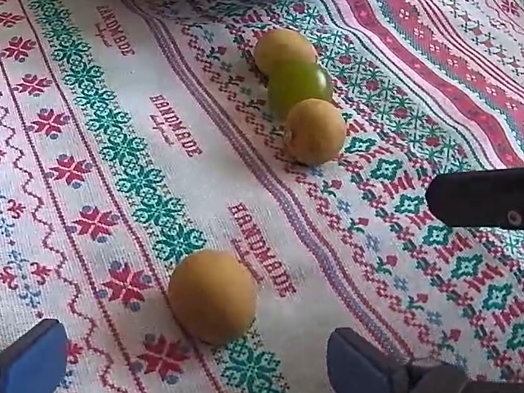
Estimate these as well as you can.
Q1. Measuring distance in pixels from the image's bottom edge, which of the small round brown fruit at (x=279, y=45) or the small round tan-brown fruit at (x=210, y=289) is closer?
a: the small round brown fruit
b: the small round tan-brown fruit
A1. b

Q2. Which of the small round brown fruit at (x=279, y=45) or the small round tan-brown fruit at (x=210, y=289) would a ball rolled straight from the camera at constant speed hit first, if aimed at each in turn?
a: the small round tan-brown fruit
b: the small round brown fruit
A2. a

